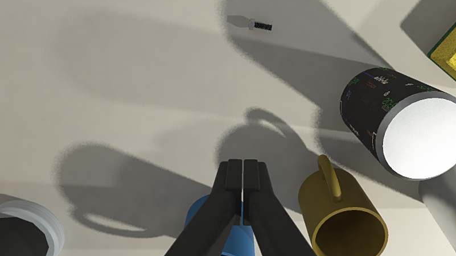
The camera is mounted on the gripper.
- the can distance from fingertips: 0.152m
- the mug located at column 344, row 229 gripper-relative location: 0.114m right; 0.161m down; 0.176m forward
- the bolt distance (gripper tips): 0.202m
- L/R of pixel column 158, row 193 w.r.t. gripper: left
- left or right from the jaws to pixel column 47, row 79: left
- pixel column 47, row 79 vertical alignment error from the gripper axis, hand camera: 0.007m up
